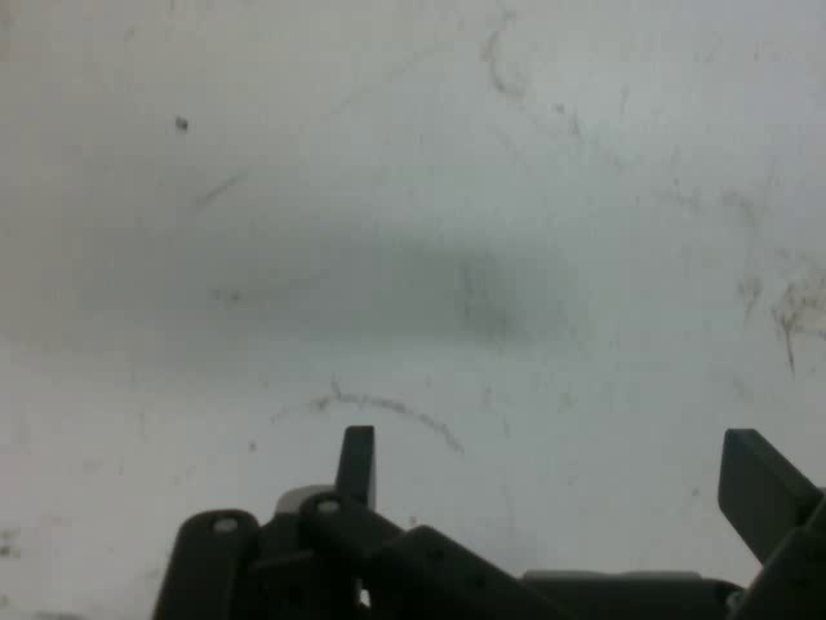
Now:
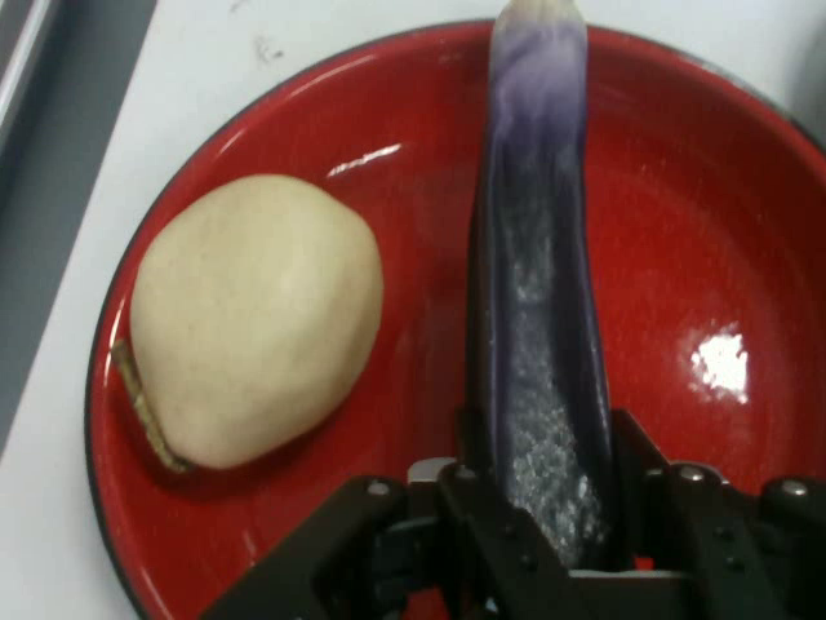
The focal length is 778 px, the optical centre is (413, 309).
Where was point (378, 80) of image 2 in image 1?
out of view
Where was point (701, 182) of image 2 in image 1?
out of view
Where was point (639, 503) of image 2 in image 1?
out of view
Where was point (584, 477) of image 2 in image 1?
out of view
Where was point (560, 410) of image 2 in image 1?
out of view
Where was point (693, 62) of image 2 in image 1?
out of view
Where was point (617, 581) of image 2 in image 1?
on the gripper
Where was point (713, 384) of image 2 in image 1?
out of view
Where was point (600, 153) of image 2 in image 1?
out of view
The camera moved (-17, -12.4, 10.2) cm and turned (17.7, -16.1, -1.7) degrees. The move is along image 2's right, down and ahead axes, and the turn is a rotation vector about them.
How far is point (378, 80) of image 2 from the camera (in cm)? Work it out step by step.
Match in image 1: out of view, so can't triangulate
Depth by eye ≈ 27.6 cm
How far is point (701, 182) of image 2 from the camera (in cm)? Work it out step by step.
Match in image 1: out of view, so can't triangulate
Depth by eye ≈ 26.6 cm
